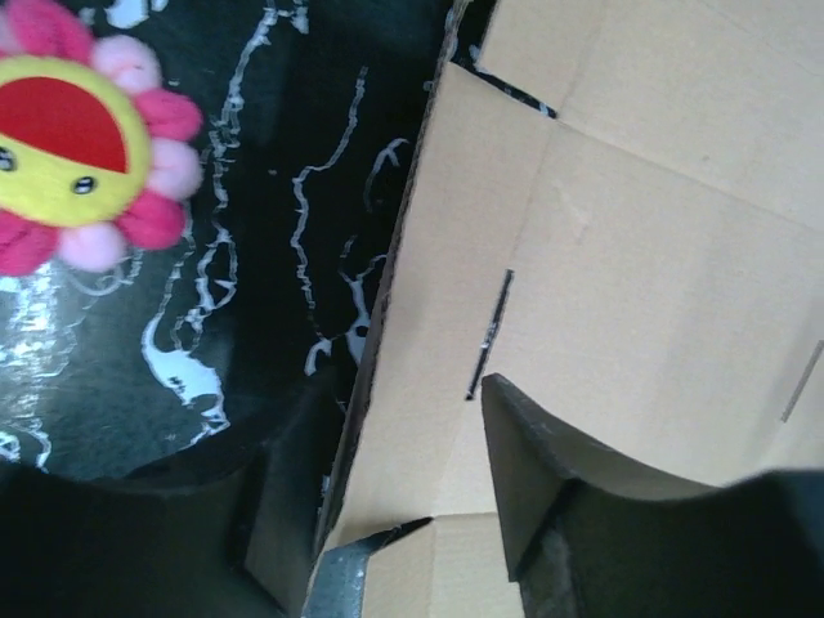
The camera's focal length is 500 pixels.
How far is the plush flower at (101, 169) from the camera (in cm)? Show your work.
True size: about 5.7 cm
Endpoints: (101, 39), (101, 271)
Size in pixels = 271 - 39 = 232 px
Depth = focal length * true size / size in pixels = 500 * 5.7 / 232 = 12.3 cm
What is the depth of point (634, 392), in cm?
26.2
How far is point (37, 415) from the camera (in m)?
0.15
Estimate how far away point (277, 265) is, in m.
0.17
